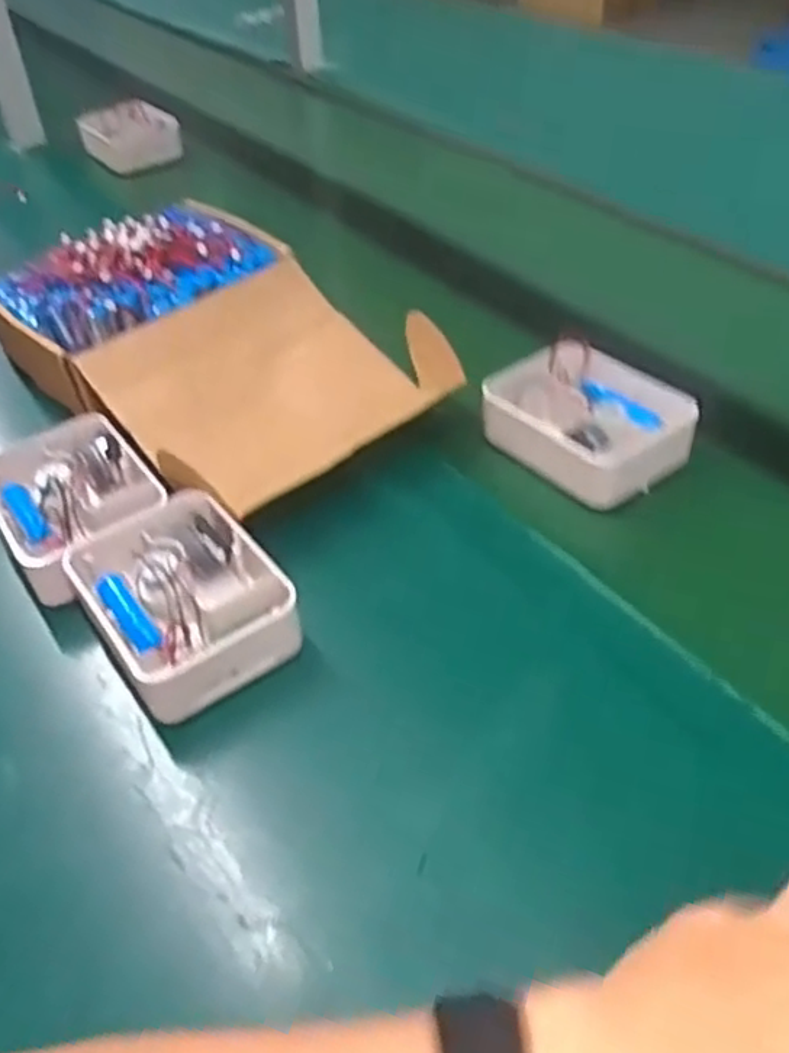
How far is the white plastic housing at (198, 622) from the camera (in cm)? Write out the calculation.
Endpoints: (134, 514), (238, 691)
Physical span ≈ 12.2 cm
Span in the image = √((238 - 134)² + (691 - 514)²) = 205 px
Focal length ≈ 890 px
Depth = focal length · physical span / span in the image = 890 · 12.2 / 205 = 53.0 cm
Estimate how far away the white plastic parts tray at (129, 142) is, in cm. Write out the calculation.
Endpoints: (85, 150), (178, 123)
Physical span ≈ 12.6 cm
Span in the image = √((178 - 85)² + (150 - 123)²) = 97 px
Depth = focal length · physical span / span in the image = 890 · 12.6 / 97 = 115.6 cm
